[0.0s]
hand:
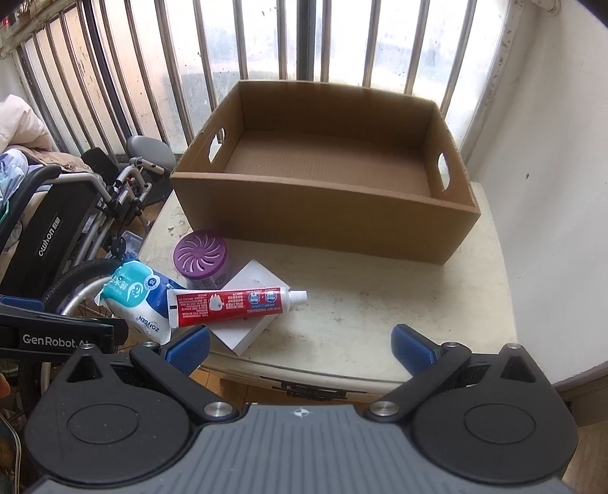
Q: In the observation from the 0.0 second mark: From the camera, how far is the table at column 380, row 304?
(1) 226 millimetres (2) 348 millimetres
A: (2) 348 millimetres
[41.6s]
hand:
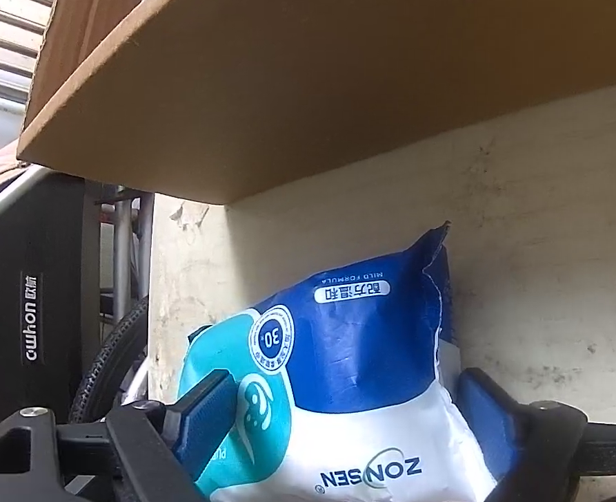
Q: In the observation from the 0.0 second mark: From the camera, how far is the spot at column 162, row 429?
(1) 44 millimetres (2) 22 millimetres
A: (1) 44 millimetres
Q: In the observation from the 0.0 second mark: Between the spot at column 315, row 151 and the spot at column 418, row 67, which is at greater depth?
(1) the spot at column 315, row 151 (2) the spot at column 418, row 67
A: (2) the spot at column 418, row 67
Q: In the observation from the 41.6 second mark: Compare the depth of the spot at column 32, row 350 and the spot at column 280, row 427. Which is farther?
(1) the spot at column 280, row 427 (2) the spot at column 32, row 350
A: (2) the spot at column 32, row 350
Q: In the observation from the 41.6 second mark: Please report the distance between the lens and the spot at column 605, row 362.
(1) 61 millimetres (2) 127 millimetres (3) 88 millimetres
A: (2) 127 millimetres
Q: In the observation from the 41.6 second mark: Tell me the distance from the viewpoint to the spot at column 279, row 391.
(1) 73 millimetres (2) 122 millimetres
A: (2) 122 millimetres
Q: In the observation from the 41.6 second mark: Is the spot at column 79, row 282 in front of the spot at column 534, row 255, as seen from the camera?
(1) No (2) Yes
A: (1) No
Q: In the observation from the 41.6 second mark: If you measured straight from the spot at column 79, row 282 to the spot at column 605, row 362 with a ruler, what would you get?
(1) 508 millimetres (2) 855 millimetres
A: (1) 508 millimetres
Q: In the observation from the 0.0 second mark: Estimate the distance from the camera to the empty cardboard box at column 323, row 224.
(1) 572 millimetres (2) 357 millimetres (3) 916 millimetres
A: (2) 357 millimetres
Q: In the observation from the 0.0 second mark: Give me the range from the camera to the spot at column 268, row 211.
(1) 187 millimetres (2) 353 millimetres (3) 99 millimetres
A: (2) 353 millimetres
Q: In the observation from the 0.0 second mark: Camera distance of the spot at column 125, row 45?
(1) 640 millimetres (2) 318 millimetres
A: (1) 640 millimetres
